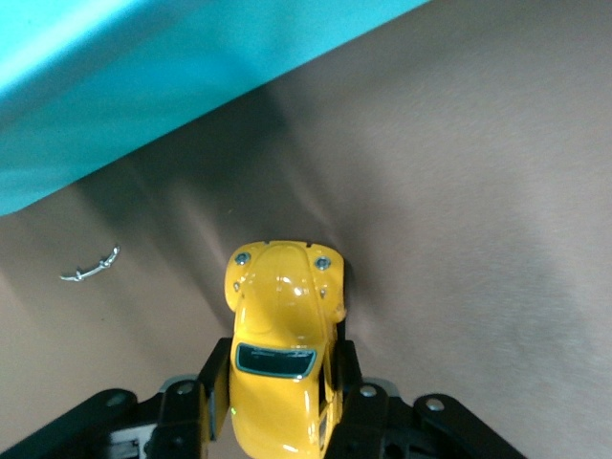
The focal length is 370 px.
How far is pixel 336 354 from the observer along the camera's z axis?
0.151m

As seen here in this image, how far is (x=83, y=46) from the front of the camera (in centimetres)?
6.8

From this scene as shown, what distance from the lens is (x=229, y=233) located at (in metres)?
0.167

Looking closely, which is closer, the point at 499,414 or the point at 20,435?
the point at 499,414

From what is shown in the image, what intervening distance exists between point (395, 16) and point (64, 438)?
0.162 meters

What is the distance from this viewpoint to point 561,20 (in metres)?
0.120

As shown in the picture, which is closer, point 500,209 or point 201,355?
point 500,209

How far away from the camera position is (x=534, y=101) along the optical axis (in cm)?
12.7

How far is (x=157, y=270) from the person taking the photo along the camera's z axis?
18.0cm

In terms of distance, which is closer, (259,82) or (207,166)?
(259,82)

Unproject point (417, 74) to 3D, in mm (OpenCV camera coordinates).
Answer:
(39, -57, 133)

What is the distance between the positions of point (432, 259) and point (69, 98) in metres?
0.131

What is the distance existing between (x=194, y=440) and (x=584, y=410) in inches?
6.22

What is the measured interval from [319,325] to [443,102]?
0.306ft

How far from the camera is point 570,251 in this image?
13.8cm

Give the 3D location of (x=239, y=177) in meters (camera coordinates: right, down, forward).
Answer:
(-0.030, -0.024, 0.159)

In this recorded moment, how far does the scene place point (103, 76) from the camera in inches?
3.28

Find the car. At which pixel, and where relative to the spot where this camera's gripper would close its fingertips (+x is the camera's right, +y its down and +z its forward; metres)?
(282, 325), offset (0.000, -0.028, -0.026)
